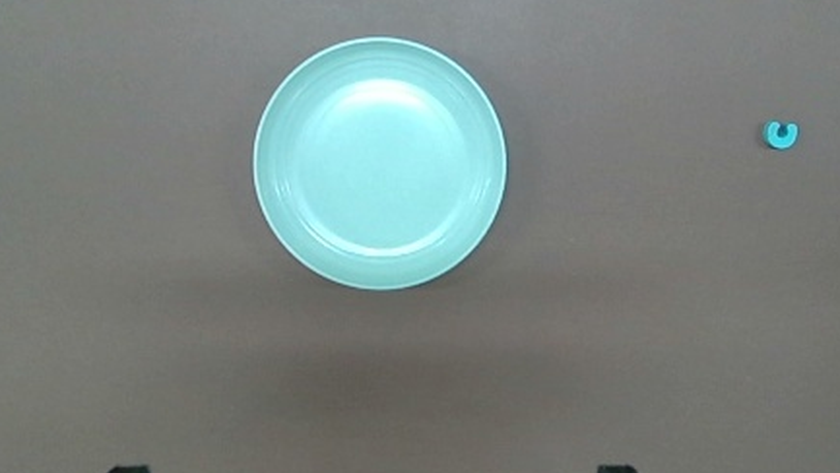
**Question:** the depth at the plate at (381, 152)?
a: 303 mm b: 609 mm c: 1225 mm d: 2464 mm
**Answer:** b

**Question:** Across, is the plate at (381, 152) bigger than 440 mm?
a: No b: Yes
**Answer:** a

